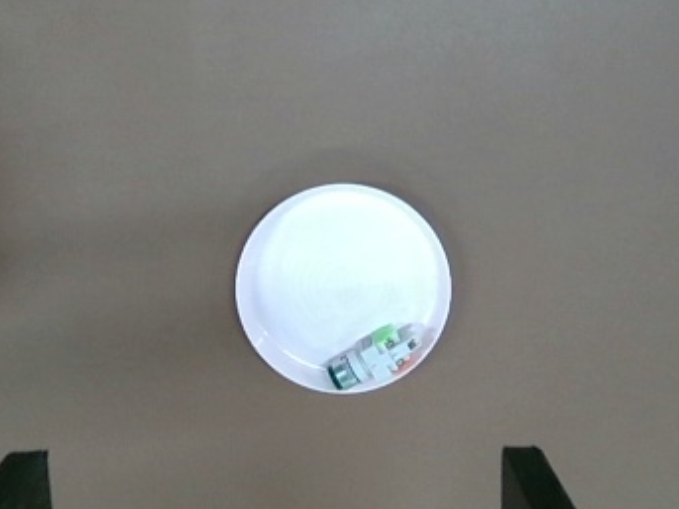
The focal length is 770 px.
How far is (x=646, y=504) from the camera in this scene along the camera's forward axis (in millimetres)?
725

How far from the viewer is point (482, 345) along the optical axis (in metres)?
0.692

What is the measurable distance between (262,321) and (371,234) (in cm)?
12.2

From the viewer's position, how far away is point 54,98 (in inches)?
25.35

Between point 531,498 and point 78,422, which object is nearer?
point 531,498

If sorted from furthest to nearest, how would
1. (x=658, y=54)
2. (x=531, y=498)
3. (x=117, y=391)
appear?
(x=117, y=391) > (x=658, y=54) > (x=531, y=498)

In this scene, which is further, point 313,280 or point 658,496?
point 658,496

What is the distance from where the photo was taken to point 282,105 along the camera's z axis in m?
0.648

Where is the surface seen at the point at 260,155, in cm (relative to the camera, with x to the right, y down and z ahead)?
(-6.8, -8.6, 65.6)

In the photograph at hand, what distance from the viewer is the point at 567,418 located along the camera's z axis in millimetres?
707

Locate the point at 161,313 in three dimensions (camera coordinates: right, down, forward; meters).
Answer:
(-0.158, 0.052, 0.685)

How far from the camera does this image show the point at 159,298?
2.236 ft

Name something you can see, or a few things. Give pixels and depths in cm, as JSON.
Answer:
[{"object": "white plate", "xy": [323, 270], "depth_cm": 67.1}]

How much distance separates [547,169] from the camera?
2.165 feet

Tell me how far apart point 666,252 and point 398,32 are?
30.2 cm

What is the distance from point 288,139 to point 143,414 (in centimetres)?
28.1

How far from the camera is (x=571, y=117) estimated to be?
0.651m

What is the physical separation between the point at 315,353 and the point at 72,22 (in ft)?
1.159
